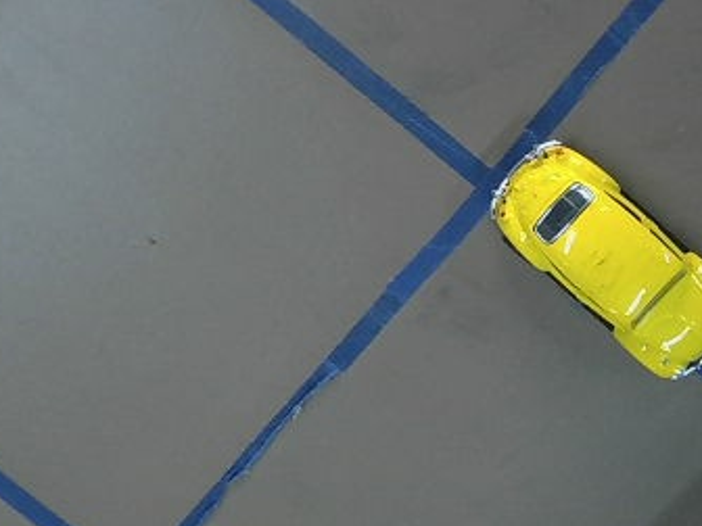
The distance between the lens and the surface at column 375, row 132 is 40 centimetres.
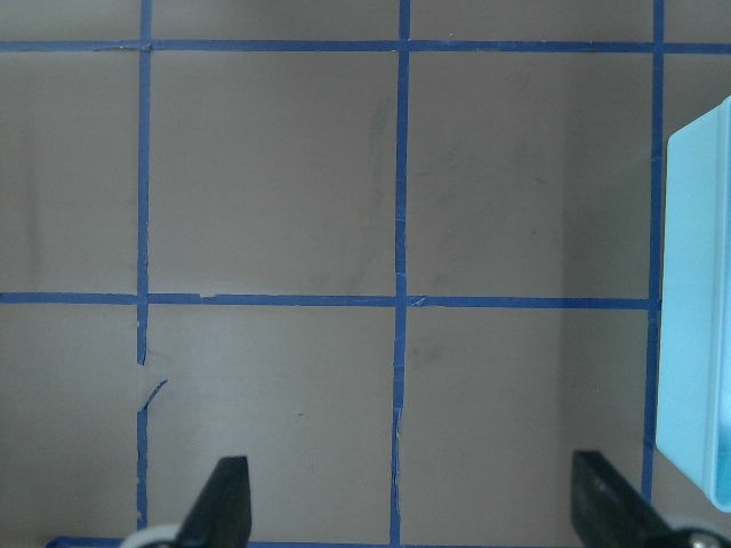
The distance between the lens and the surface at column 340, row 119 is 50 centimetres.
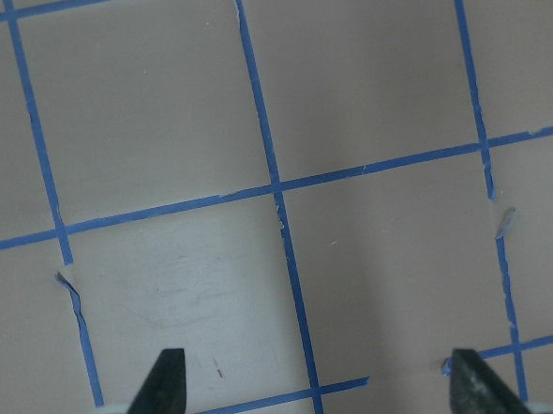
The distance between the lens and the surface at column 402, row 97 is 48 centimetres.
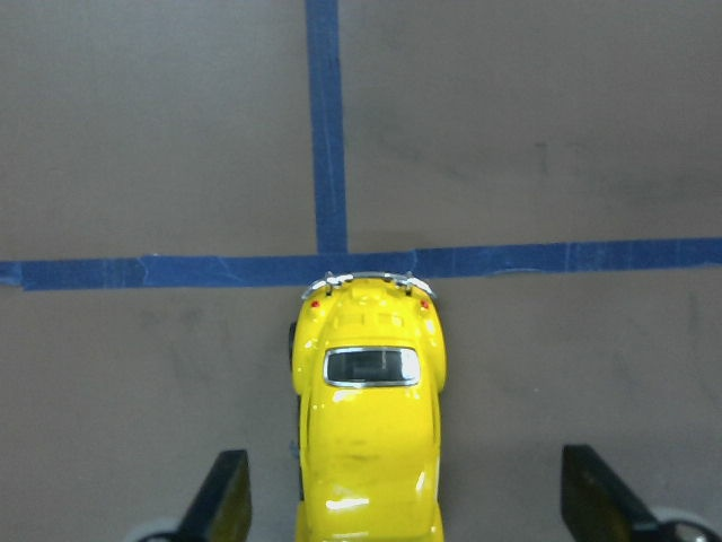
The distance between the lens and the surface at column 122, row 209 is 17 centimetres.
